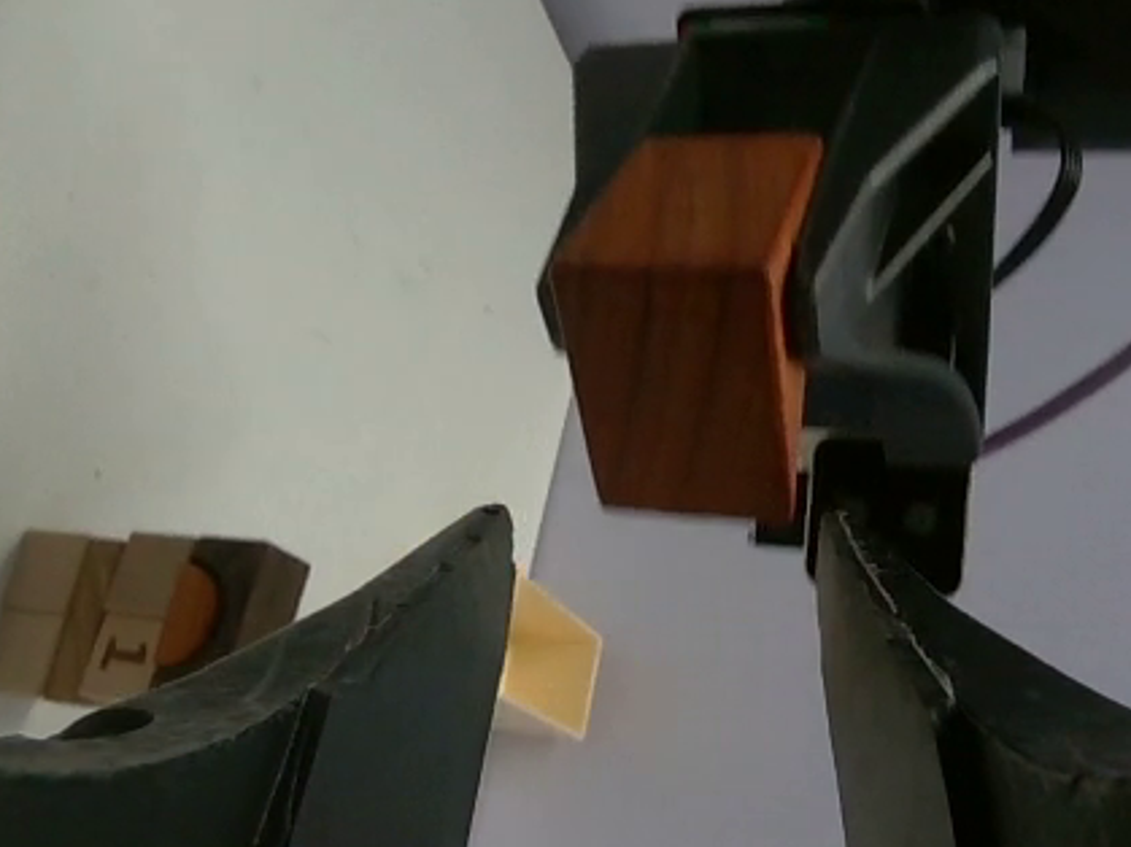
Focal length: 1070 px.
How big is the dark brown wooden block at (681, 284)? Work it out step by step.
Physical size ≈ 5.6 cm
Endpoints: (664, 511), (693, 135)
Size in pixels = √((693 - 664)² + (511 - 135)²) = 377 px
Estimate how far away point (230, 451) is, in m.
0.501
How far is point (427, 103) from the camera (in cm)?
66.6
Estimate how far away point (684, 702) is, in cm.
75.8
